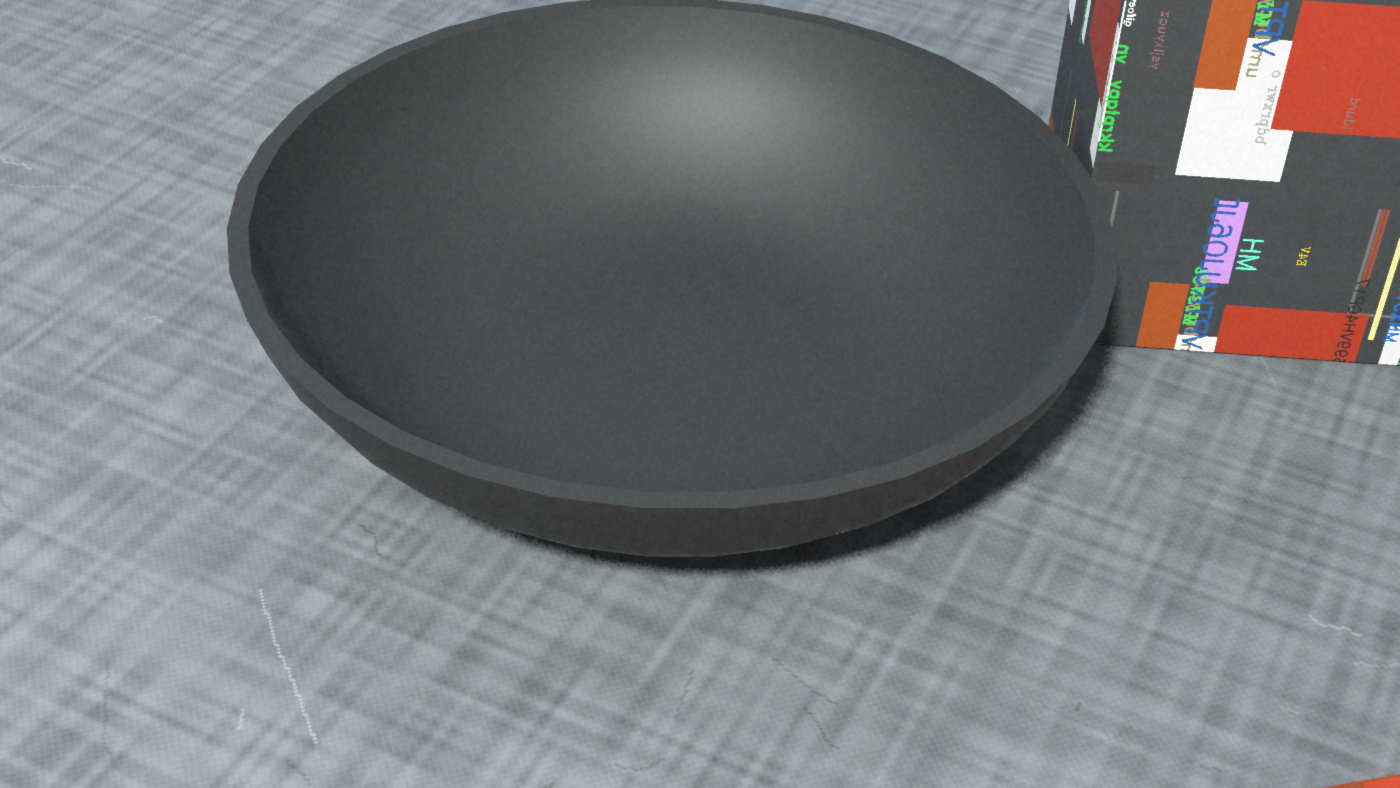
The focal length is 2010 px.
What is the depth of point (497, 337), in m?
0.317
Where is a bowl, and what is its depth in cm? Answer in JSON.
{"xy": [671, 271], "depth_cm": 33.2}
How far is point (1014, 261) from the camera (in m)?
0.313
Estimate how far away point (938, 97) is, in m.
0.331
